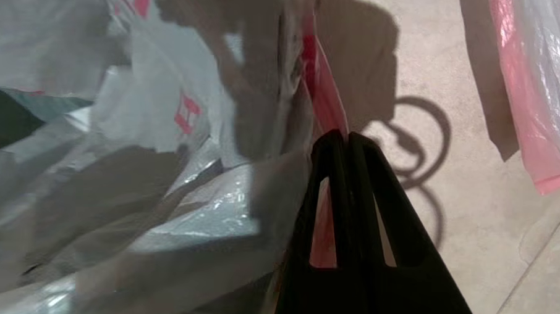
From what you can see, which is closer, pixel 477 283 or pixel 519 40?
pixel 519 40

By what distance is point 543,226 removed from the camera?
36.8 centimetres

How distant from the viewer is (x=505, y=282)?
388mm

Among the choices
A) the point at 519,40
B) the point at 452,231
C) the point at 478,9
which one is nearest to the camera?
the point at 519,40

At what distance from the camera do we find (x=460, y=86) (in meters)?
0.339

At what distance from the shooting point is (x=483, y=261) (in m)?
0.384

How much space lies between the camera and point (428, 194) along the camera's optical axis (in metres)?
0.370

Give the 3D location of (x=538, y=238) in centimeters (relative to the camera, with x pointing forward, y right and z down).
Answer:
(37.2, 25.5, 8.1)

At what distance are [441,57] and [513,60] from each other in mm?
85

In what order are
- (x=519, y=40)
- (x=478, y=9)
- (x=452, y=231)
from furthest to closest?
1. (x=452, y=231)
2. (x=478, y=9)
3. (x=519, y=40)

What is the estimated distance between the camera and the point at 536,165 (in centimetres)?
27.4

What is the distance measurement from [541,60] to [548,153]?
2.62 inches

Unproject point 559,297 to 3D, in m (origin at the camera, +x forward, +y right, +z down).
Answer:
(0.387, 0.290, 0.147)

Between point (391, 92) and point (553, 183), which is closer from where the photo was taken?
point (553, 183)

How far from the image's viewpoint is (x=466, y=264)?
0.387 meters

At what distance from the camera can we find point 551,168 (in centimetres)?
26.9

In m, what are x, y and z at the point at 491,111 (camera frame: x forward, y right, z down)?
(0.342, 0.190, -0.041)

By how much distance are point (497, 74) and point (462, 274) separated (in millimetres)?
201

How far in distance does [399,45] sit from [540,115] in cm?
12.8

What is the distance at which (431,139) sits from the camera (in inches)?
13.99

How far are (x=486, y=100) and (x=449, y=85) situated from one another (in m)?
0.037

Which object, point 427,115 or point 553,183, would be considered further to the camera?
point 427,115
